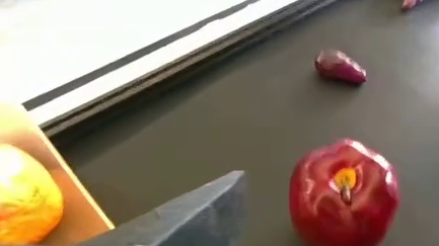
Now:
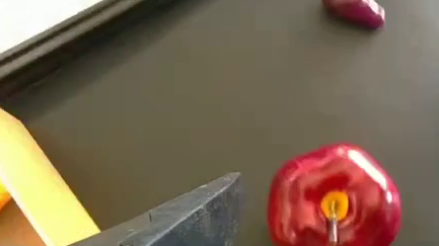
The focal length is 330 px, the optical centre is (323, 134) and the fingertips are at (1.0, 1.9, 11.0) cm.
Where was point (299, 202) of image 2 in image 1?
[317, 178]
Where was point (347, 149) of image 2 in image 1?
[351, 140]
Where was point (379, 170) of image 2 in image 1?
[378, 156]
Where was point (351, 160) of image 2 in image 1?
[355, 147]
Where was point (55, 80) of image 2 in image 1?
[92, 140]
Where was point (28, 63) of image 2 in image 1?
[72, 125]
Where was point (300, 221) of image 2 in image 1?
[319, 192]
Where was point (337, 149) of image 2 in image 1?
[343, 142]
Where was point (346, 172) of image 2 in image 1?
[352, 155]
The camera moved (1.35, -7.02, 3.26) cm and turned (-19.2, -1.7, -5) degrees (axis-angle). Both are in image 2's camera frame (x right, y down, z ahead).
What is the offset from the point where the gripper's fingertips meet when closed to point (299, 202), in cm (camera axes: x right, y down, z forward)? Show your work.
Same point in image 1: (317, 178)
Lens distortion: small
Corrected for the turn = (317, 178) rotated by (19.2, 1.7, 5) degrees = (328, 66)
Parallax in y = 66 - 202 = -136 px
Pixels from centre = 66 - 134 = -68 px
Depth = (focal length * move down - pixels from centre * move ahead) / parallax = (330 * (-7.02) - (-68) * 3.26) / (-136) = (-2316.6 - (-221.68)) / (-136) = -2094.92 / (-136) = 15.4 cm
Right of the camera = (x - centre x) * depth / focal length = (299 - 323) * 15.4 / 330 = -1.1 cm
Down from the camera = (y - centre y) * depth / focal length = (202 - 134) * 15.4 / 330 = 3.2 cm
Offset = (right, down, depth) - fingertips = (-1.1, 3.2, 15.4) - (1.0, 1.9, 11.0) = (-2.1, 1.3, 4.4) cm
Between the fingers? no
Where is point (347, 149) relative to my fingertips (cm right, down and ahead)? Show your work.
Same point in image 1: (351, 140)
Lens distortion: small
Corrected for the turn = (351, 140) rotated by (19.2, 1.7, 5) degrees = (367, 29)
Parallax in y = 29 - 149 = -120 px
Pixels from centre = 29 - 134 = -105 px
Depth = (focal length * move down - pixels from centre * move ahead) / parallax = (330 * (-7.02) - (-105) * 3.26) / (-120) = (-2316.6 - (-342.3)) / (-120) = -1974.3 / (-120) = 16.5 cm
Right of the camera = (x - centre x) * depth / focal length = (347 - 323) * 16.5 / 330 = 1.2 cm
Down from the camera = (y - centre y) * depth / focal length = (149 - 134) * 16.5 / 330 = 0.8 cm
Offset = (right, down, depth) - fingertips = (1.2, 0.8, 16.5) - (1.0, 1.9, 11.0) = (0.2, -1.1, 5.5) cm
Between the fingers? no
